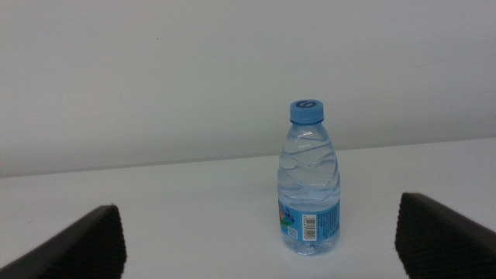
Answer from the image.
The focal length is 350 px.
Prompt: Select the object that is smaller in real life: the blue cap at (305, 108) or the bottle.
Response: the blue cap

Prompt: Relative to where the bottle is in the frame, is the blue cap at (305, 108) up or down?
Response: up

